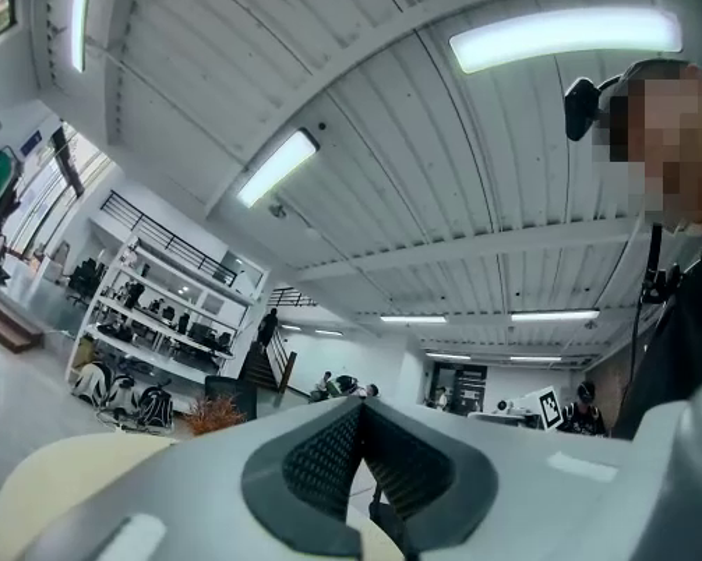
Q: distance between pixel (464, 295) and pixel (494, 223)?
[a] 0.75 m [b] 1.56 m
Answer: [b]
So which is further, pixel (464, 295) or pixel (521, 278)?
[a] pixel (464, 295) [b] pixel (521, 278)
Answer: [a]
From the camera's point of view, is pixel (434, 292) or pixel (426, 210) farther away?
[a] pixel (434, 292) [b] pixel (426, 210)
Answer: [a]
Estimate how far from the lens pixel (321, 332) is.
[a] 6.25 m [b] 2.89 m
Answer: [a]
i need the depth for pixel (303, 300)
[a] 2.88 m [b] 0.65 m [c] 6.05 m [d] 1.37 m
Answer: [c]
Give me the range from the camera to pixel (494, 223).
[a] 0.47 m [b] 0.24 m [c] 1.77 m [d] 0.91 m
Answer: [c]
